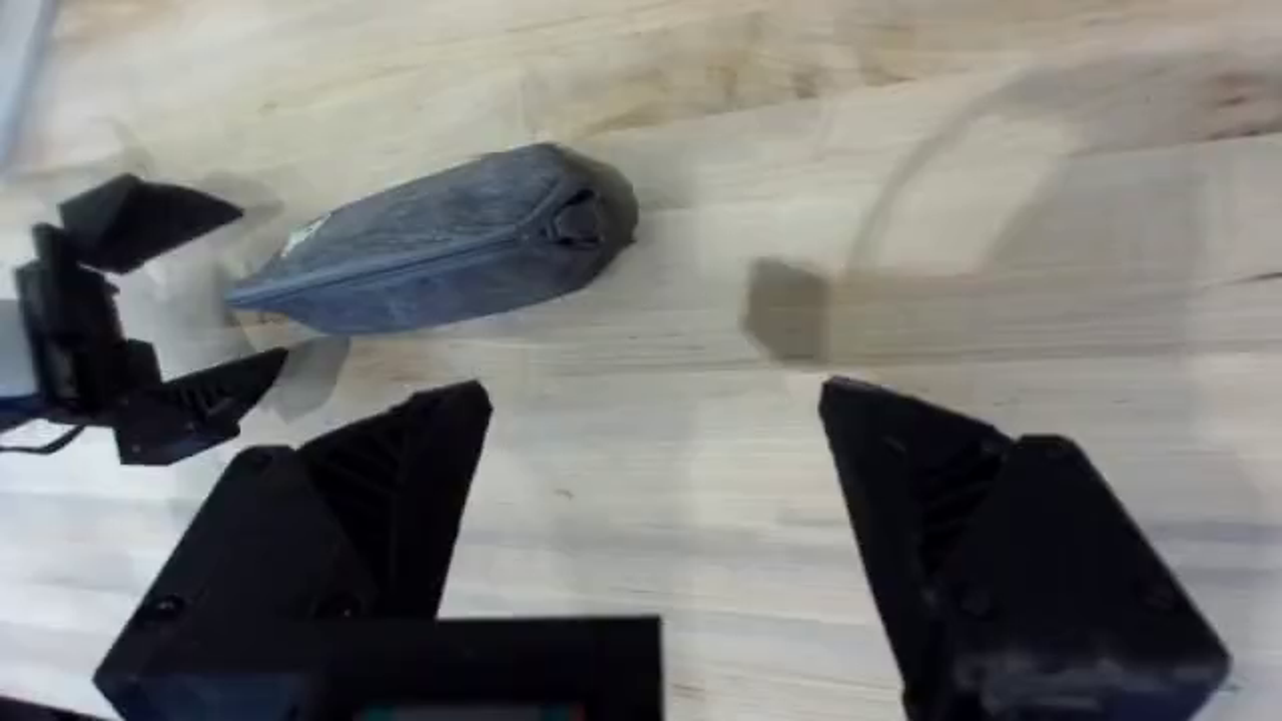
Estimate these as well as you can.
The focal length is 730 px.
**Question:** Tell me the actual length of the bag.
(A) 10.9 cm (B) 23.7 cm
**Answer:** B

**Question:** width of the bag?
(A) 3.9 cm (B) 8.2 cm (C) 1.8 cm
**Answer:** B

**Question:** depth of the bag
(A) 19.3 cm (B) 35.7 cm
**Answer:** B

